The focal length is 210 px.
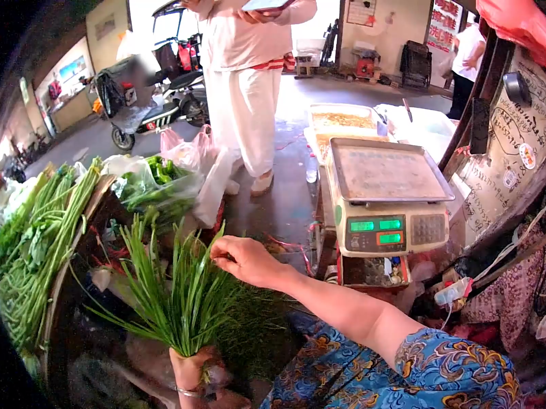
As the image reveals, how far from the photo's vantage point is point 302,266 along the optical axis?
913mm

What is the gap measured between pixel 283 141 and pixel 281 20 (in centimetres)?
120.1

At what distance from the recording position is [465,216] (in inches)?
17.98

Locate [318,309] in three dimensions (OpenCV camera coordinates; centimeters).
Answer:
(7.1, 17.4, 30.9)

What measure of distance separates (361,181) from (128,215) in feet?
2.315

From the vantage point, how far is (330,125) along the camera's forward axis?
896mm

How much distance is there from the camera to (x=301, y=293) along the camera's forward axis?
319mm

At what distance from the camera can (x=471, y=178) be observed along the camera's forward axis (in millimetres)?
415

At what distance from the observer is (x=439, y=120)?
2.156ft

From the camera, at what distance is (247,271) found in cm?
32.9

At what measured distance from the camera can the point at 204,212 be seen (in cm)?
92.2

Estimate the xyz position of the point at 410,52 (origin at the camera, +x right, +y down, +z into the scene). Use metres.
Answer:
(1.934, -2.314, 1.988)

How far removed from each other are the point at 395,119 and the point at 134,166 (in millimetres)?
1149

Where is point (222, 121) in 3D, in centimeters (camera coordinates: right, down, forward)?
(-26.8, -41.5, 99.0)

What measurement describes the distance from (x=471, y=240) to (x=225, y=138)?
1.251m

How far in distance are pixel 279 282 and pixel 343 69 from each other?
9.867ft

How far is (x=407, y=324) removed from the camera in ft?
0.797
